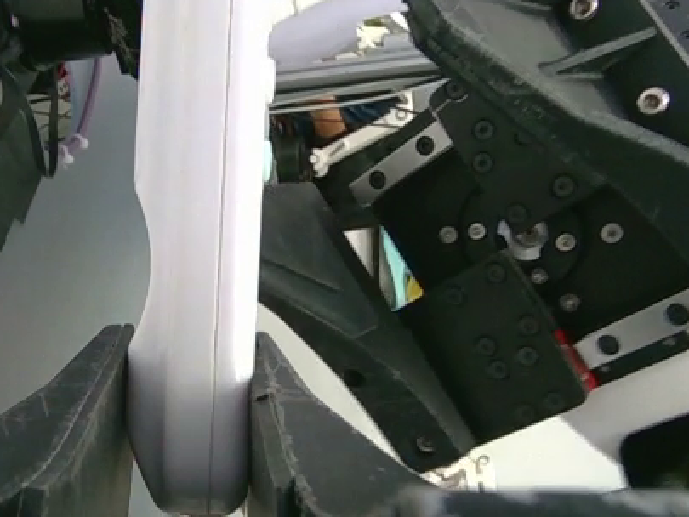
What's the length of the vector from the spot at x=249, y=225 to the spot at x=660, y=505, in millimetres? 88 millimetres
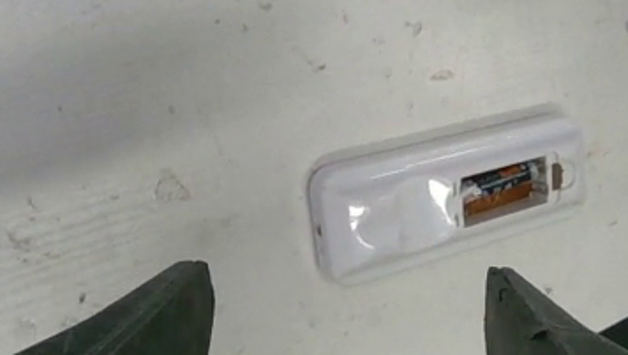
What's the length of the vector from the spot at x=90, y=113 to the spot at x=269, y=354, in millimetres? 118 millimetres
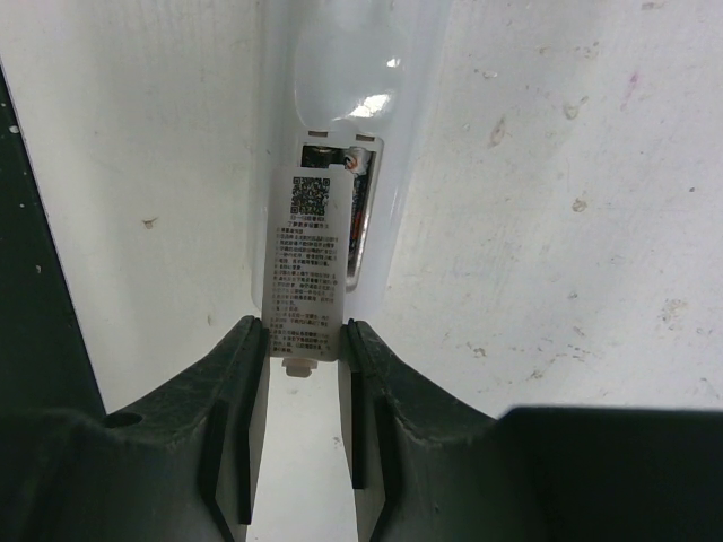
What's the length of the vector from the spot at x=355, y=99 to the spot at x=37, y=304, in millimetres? 156 millimetres
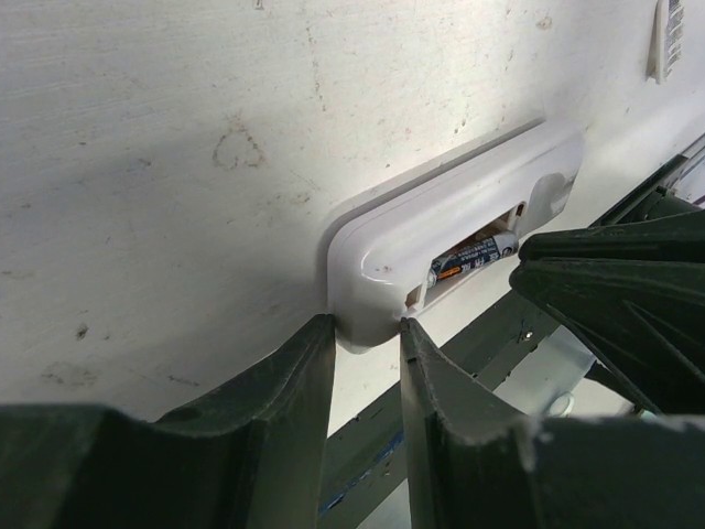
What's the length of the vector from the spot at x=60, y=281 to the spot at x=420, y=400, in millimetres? 69 millimetres
